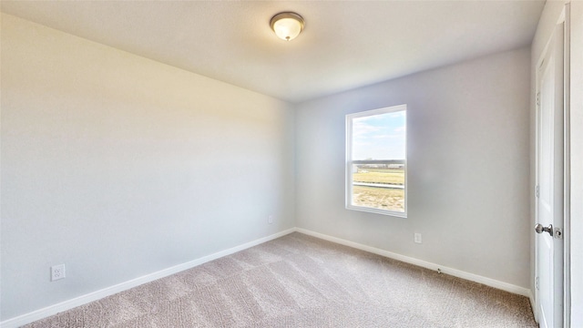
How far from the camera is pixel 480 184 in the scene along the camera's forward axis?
7.96ft

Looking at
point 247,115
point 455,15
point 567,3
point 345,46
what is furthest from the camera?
point 247,115

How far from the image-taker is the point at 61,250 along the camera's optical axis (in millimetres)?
2006

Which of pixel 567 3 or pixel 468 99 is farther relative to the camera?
pixel 468 99

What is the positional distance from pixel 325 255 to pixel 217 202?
5.37 ft

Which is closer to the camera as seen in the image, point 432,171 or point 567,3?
point 567,3

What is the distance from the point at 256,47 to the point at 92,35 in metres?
1.42

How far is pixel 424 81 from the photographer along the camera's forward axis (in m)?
2.77

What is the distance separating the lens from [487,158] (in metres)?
2.38

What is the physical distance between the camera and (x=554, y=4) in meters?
1.41

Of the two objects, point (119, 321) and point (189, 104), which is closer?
point (119, 321)

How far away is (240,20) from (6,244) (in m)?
2.49

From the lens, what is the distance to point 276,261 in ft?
9.78

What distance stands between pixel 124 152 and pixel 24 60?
38.1 inches

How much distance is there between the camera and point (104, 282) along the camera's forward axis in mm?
2227

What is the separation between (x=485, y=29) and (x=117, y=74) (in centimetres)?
337

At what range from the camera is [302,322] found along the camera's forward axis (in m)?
1.87

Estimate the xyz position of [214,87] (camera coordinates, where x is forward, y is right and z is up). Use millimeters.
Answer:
(3078, -1019, 1007)

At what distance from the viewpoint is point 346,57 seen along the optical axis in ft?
7.95

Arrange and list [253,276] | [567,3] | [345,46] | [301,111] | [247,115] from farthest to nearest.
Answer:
[301,111] → [247,115] → [253,276] → [345,46] → [567,3]

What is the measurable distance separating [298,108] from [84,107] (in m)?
2.94

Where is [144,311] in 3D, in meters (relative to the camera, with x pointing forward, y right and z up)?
(2.01, -1.27, -1.27)

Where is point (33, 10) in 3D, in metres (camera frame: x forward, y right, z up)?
(1.72, -1.91, 1.14)
